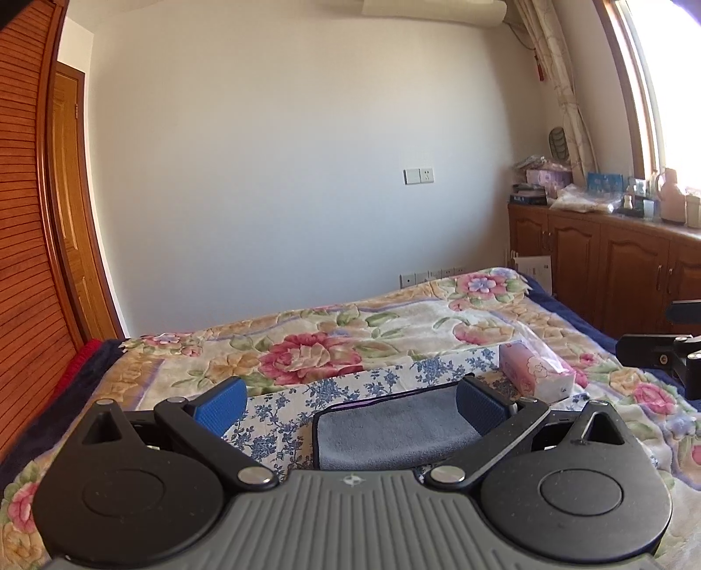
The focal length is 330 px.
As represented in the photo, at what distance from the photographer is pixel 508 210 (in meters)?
1.84

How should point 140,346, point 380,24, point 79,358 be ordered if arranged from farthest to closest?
point 380,24, point 140,346, point 79,358

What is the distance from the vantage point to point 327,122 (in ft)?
5.12

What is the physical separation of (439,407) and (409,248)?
4.662ft

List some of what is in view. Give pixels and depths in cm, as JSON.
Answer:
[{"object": "grey towel", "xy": [394, 428], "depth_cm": 49.9}, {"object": "pink tissue pack", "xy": [532, 373], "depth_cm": 49.0}, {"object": "floral bedspread", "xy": [333, 342], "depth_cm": 89.5}, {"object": "blue-flowered cloth", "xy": [281, 417], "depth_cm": 57.9}]

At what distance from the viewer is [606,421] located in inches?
2.93

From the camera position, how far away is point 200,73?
1.34 metres

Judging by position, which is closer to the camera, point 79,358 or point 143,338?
point 79,358

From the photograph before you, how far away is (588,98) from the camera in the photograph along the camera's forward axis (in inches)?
47.69

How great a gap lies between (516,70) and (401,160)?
110.1cm

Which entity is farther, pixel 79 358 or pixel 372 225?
pixel 372 225

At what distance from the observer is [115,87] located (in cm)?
122.9

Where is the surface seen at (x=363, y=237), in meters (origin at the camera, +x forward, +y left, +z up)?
(1.794, -0.047, 0.371)

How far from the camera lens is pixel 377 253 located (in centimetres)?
183.5

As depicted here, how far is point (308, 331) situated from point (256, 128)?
1.22m

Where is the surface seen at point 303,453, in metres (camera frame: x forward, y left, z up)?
(0.479, 0.082, -0.238)

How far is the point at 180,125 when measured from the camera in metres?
1.42

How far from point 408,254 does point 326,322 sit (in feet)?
3.27
